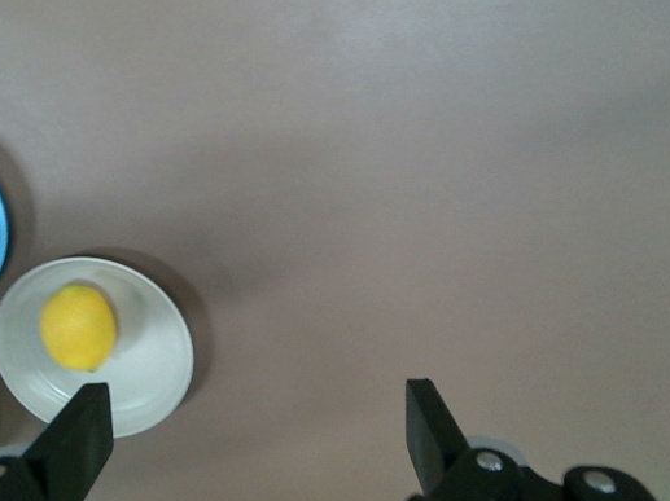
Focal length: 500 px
<question>Estimate the lemon @ <78, 332>'s real width, not how big it looks in the image.</question>
<answer>6.6 centimeters</answer>
<question>What's the distance to the lemon @ <78, 332> from the camera position?</question>
<answer>45.0 centimeters</answer>
